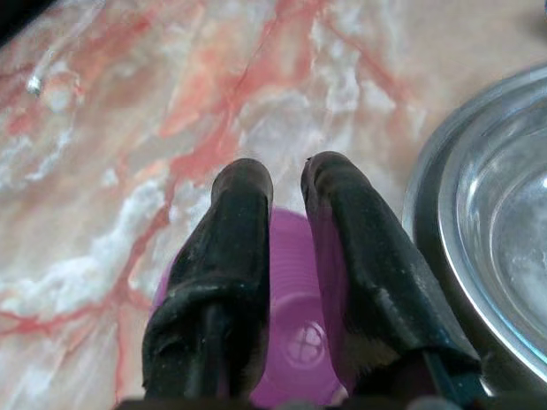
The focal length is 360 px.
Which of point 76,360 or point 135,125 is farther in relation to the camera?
point 135,125

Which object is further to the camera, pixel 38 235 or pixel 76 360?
pixel 38 235

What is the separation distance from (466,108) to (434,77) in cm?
7.1

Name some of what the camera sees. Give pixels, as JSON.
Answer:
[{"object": "purple cup", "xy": [289, 322]}]

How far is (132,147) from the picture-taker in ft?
1.044

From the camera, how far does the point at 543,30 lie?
0.766 feet

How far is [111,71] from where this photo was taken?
41.2 cm

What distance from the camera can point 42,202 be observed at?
1.042 feet

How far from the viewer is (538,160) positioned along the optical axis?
0.160 metres

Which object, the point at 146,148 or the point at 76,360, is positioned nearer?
the point at 76,360

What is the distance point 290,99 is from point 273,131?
0.111ft

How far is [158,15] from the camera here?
455 millimetres

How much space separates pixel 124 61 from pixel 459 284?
16.76 inches

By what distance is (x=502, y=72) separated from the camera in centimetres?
22.8

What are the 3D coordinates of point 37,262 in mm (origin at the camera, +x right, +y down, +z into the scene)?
(-184, 45, 277)

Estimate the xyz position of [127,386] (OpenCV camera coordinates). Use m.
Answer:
(-0.081, 0.101, 0.198)

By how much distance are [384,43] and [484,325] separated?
23.5 cm

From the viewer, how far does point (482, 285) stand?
0.424ft
